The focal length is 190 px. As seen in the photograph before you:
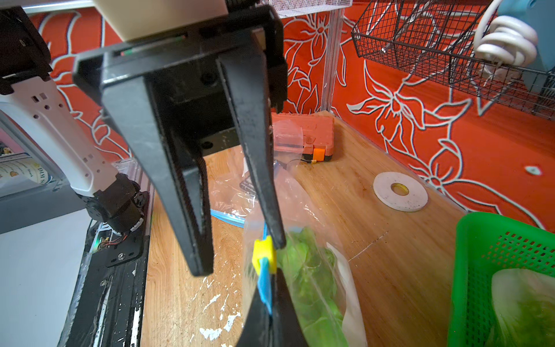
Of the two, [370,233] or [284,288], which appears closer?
[284,288]

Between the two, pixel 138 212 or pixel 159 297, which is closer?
pixel 159 297

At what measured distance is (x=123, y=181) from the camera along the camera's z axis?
1.371ft

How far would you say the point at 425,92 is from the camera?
49.7 cm

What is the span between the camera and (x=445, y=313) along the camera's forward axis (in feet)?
1.07

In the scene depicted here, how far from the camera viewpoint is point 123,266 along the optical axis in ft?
1.38

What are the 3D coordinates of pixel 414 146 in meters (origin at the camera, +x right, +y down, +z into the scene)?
(0.414, -0.060, 0.560)

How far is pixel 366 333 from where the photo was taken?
31.4cm

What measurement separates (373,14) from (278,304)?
73.7 centimetres

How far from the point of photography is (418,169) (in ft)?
1.85

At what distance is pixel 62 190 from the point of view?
23.42 inches

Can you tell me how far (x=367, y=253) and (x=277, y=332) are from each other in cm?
41.4

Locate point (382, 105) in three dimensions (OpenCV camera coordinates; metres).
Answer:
(0.358, -0.191, 0.626)

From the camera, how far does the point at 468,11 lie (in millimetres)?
378

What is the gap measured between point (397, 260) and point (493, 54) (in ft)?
1.11

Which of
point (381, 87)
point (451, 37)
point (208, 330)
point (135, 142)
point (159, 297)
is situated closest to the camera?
point (135, 142)
